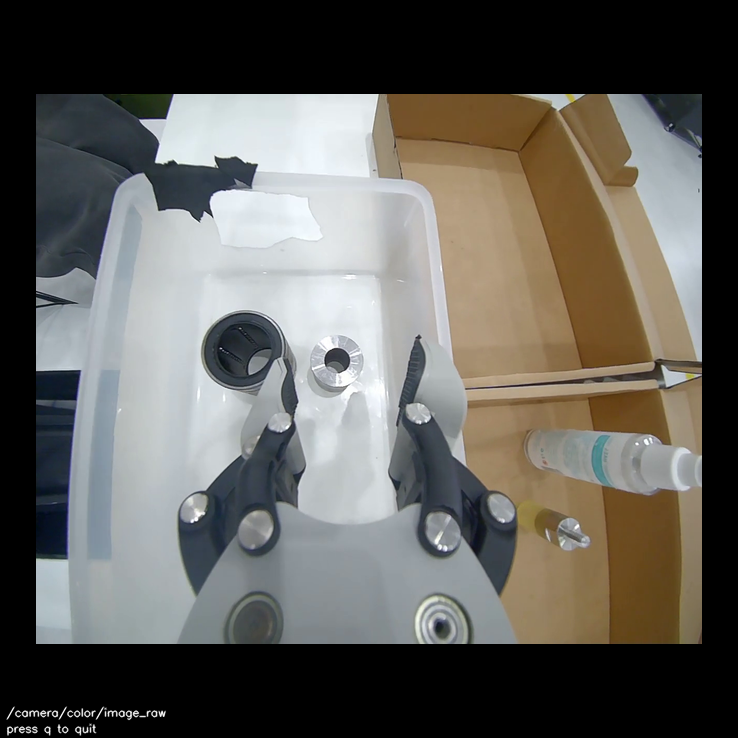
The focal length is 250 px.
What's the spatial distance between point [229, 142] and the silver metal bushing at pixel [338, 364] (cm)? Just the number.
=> 29.4
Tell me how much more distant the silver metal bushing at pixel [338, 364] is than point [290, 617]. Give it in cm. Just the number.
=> 15.3
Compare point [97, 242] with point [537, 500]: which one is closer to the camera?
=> point [537, 500]
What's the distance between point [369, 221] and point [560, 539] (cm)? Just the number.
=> 28.4
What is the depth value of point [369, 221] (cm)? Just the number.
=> 18.7
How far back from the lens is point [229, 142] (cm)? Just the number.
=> 26.9
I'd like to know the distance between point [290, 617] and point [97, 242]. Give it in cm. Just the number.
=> 52.4
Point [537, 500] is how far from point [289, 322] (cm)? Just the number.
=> 29.1
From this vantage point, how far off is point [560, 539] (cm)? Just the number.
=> 17.5
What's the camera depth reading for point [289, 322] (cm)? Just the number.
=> 23.4
